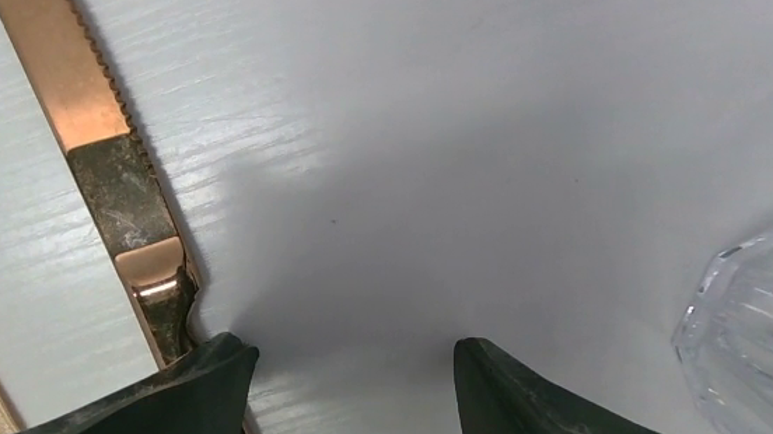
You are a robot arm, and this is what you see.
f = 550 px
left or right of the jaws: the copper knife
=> Left.
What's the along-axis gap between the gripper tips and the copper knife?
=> 0.033 m.
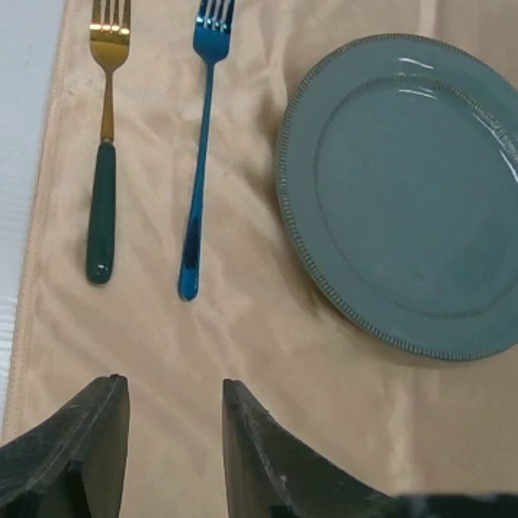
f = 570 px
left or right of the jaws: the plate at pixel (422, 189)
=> Right.
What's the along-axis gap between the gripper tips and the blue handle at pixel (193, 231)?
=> 0.168 m.
